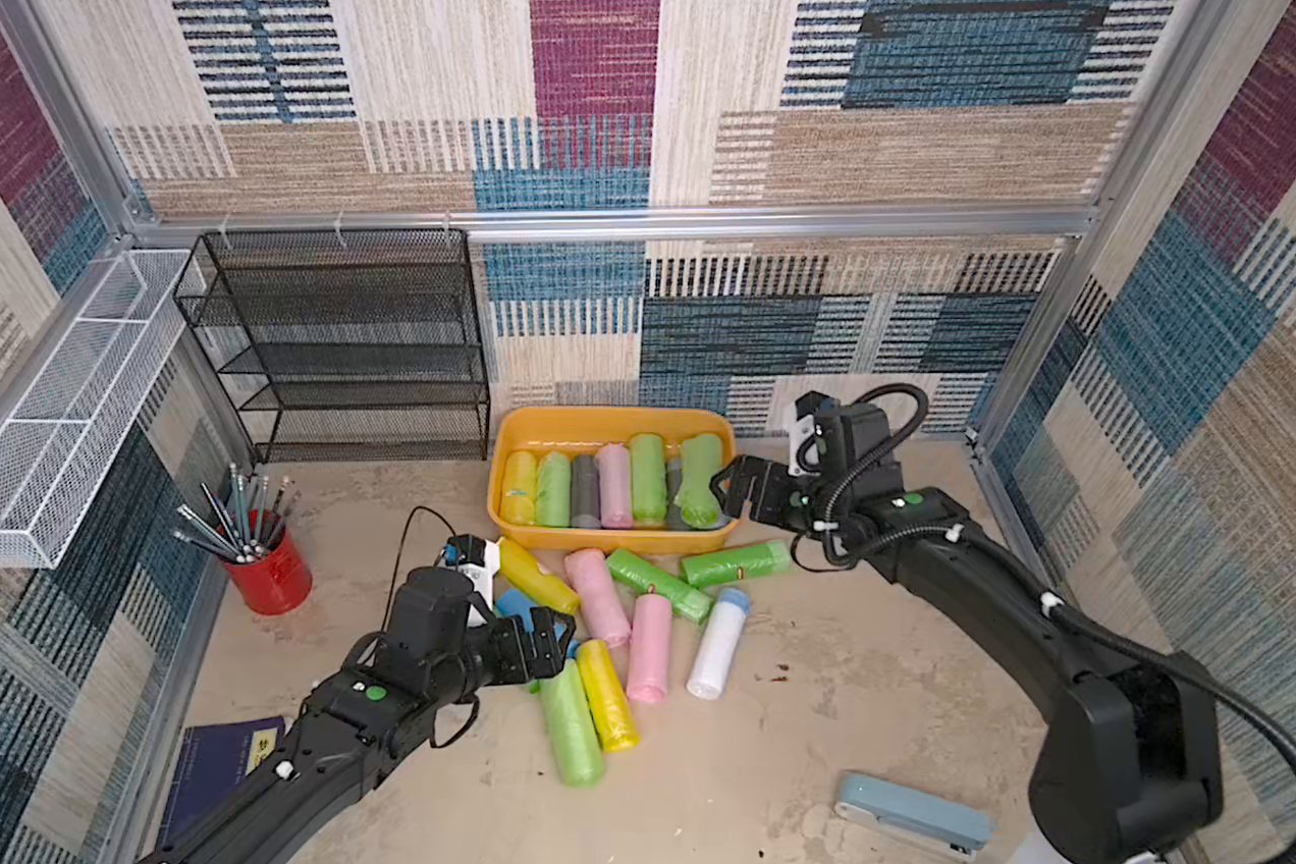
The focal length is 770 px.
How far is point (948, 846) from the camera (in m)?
0.832
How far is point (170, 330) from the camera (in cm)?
87.6
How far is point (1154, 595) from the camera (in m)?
0.911
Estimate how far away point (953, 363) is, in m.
1.162
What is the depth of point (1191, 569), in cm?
85.1
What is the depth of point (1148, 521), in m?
0.914
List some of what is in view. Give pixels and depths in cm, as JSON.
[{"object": "middle pink roll", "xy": [651, 614], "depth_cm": 99.4}, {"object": "small dark grey roll", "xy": [585, 470], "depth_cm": 114.4}, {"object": "pink roll beside grey", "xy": [614, 457], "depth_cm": 116.2}, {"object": "yellow trash bag roll", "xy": [520, 480], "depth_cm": 113.0}, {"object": "grey blue stapler", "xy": [956, 830], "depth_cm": 79.6}, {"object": "white roll with blue band", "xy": [722, 637], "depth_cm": 96.7}]
